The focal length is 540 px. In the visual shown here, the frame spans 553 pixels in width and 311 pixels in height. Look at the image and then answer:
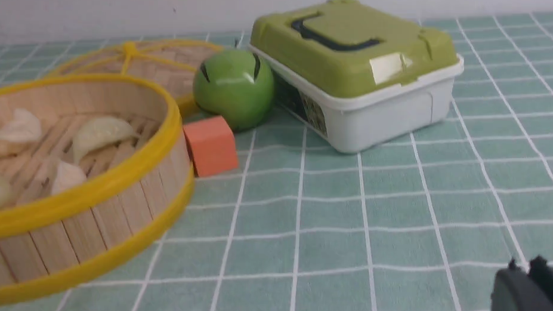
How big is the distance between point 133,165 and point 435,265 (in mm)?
202

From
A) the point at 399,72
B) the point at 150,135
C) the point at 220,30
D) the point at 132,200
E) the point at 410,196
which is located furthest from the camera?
the point at 220,30

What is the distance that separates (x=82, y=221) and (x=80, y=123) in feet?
0.607

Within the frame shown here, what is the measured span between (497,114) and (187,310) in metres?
0.323

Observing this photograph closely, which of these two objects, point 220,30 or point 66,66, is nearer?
point 66,66

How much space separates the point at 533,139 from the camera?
436mm

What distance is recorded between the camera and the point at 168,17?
0.775m

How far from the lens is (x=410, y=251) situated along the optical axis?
0.341 m

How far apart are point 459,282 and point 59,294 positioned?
0.248 m

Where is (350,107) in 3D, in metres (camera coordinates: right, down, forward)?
(0.057, -0.037, 0.414)

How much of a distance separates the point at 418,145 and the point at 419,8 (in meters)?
0.346

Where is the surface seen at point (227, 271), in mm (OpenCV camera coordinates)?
(-31, 75, 348)

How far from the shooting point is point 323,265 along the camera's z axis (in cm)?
34.1

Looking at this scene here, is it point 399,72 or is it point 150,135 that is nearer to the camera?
point 399,72

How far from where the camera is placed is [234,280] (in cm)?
34.0

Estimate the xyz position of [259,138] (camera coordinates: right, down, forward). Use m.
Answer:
(-0.015, -0.015, 0.493)

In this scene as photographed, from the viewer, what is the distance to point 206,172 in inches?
17.75

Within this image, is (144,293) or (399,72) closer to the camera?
(144,293)

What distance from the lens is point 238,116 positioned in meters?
0.486

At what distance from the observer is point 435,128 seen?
1.552 ft

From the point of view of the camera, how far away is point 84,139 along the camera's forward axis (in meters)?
0.436

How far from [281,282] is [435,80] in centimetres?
21.6

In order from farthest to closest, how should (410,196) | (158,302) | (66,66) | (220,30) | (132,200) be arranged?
(220,30) → (66,66) → (410,196) → (132,200) → (158,302)
